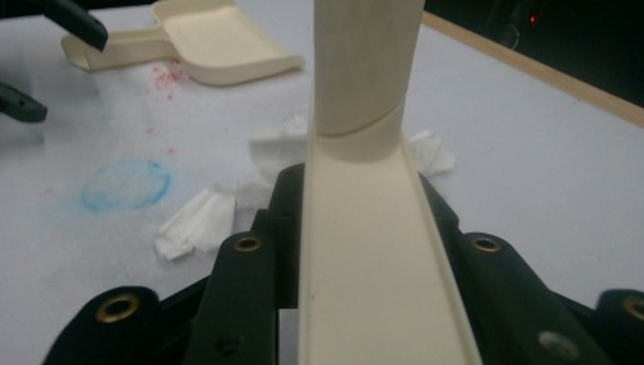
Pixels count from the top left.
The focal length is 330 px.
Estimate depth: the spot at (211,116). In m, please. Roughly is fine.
Close to 0.25 m.
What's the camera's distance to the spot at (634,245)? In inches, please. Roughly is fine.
Its depth is about 8 in.
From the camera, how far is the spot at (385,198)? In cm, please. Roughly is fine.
Somewhere near 9 cm.
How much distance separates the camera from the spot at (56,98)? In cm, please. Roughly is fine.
About 25 cm from the camera.
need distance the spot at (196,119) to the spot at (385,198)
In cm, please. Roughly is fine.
Looks like 20 cm.
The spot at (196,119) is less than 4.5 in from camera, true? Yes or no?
no
